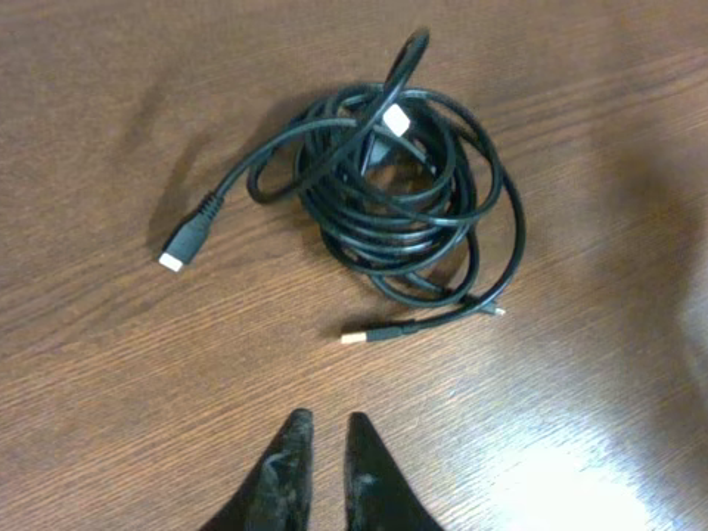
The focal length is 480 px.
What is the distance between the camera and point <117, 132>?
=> About 0.255 m
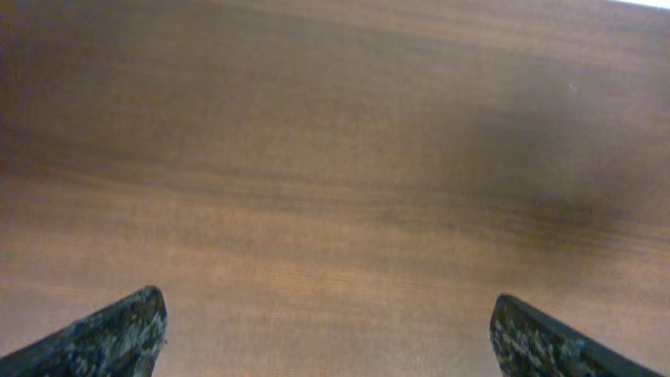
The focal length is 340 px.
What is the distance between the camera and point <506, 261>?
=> About 0.361 m
